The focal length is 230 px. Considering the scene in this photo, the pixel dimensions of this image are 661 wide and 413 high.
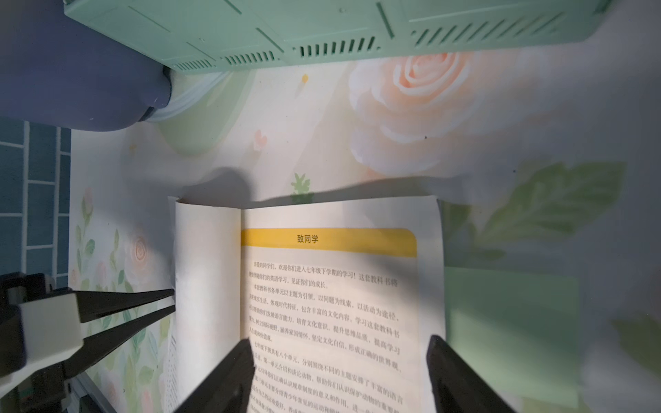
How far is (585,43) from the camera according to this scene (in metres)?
0.101

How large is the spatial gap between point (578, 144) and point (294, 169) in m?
0.158

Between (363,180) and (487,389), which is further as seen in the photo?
(363,180)

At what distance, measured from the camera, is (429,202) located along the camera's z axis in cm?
13.3

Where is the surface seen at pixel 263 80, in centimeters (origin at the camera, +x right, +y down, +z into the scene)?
(-5.7, -10.3, 19.6)

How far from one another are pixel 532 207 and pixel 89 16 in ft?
1.010

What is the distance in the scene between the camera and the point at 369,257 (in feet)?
0.486

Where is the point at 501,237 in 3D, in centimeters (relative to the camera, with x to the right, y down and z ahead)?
(8.6, 1.3, 11.7)

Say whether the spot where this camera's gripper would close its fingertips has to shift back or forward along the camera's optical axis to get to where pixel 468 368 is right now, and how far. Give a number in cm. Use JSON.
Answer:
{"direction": "back", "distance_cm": 2.2}

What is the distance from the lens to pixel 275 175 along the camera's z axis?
0.189 m

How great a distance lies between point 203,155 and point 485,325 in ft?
0.870

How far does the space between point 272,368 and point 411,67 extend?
22.3 centimetres

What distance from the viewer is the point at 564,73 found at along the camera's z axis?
10.5cm

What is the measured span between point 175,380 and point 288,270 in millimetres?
220

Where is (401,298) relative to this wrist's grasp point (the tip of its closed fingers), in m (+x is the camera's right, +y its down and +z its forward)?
(0.041, -0.002, 0.044)

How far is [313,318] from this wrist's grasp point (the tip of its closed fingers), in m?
0.076

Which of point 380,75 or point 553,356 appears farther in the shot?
point 380,75

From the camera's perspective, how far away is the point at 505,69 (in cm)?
11.6

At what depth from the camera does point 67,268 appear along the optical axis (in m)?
0.505

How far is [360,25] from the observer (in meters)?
0.121

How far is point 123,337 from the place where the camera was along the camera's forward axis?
19.2cm

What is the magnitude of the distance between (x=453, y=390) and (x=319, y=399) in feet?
0.412

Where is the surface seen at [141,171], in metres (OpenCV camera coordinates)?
(-0.252, -0.049, 0.307)

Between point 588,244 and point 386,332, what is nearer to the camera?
point 588,244

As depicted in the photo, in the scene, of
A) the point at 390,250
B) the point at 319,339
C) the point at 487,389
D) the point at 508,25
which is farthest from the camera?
the point at 319,339

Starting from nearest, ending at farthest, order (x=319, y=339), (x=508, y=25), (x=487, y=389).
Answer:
(x=487, y=389) < (x=508, y=25) < (x=319, y=339)

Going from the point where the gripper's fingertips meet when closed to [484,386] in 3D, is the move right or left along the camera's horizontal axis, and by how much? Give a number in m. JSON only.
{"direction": "right", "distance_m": 0.044}
